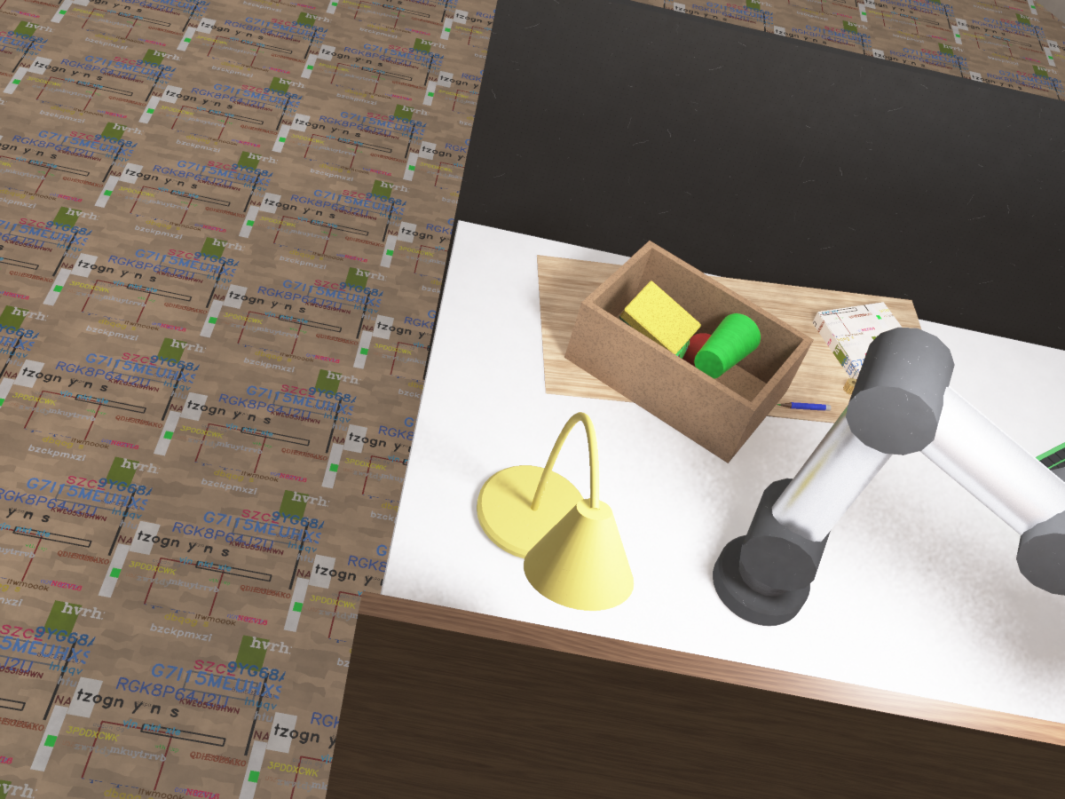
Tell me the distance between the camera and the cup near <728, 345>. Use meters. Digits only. 1.85
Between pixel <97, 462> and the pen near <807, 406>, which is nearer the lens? pen near <807, 406>
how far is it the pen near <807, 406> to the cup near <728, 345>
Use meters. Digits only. 0.20
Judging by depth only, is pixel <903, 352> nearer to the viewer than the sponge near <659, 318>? Yes.
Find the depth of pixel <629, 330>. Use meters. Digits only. 1.83
